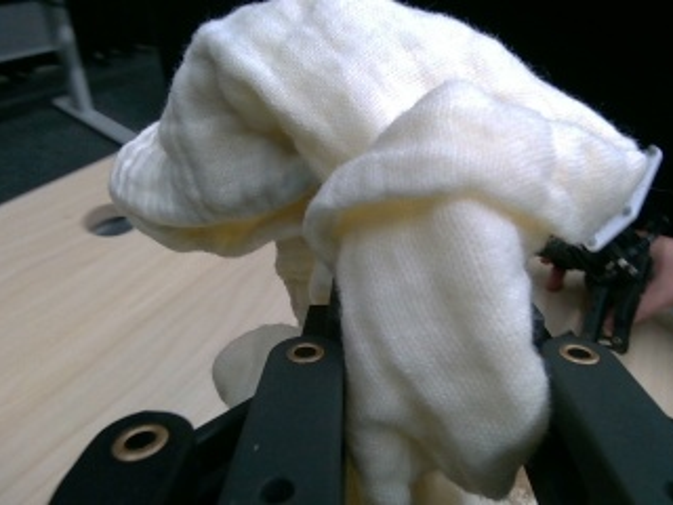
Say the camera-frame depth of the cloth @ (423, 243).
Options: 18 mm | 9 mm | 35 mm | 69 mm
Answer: 69 mm
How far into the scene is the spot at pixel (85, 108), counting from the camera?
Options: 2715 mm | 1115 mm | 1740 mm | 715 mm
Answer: 1740 mm
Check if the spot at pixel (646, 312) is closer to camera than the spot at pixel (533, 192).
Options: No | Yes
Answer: No
